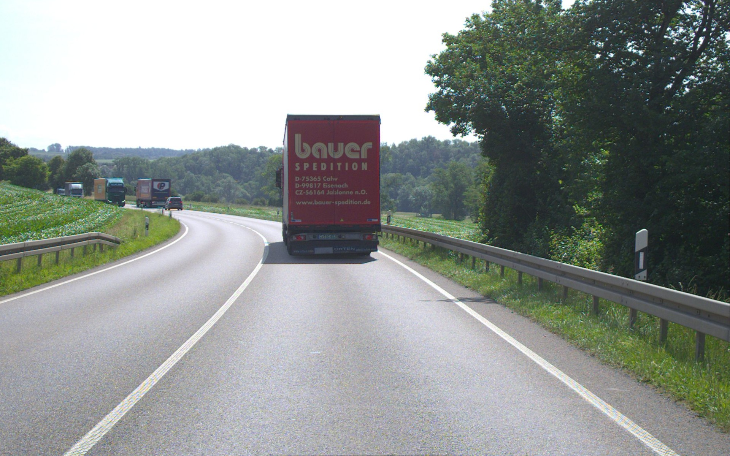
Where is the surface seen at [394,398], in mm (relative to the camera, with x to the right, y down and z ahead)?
(250, 1370, 10259)

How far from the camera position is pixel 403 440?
8.52 meters

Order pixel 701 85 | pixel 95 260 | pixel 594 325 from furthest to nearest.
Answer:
1. pixel 95 260
2. pixel 701 85
3. pixel 594 325

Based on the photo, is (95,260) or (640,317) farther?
(95,260)

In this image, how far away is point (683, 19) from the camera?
23.1m

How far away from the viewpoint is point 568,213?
114 feet

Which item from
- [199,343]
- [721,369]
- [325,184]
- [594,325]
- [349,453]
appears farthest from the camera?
[325,184]

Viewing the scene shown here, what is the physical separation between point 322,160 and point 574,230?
702 cm

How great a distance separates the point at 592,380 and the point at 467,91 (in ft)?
92.5

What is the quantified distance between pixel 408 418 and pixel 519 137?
2761 centimetres

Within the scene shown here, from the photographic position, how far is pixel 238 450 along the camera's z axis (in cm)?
809

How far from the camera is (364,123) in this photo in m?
34.7

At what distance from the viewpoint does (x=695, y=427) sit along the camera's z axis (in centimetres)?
907

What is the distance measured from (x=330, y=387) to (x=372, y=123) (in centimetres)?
2422

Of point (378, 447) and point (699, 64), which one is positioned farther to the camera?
point (699, 64)

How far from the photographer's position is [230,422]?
915cm

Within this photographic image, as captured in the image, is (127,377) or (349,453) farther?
(127,377)

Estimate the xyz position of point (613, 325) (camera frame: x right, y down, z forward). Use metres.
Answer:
(2.86, 1.16, 14.84)

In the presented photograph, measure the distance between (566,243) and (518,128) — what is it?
612 cm

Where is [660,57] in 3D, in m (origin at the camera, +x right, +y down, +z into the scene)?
(5.55, -3.07, 24.26)

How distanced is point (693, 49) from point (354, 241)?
14.8m

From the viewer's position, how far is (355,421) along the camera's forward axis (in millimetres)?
9181

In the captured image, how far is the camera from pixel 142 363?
40.7 feet
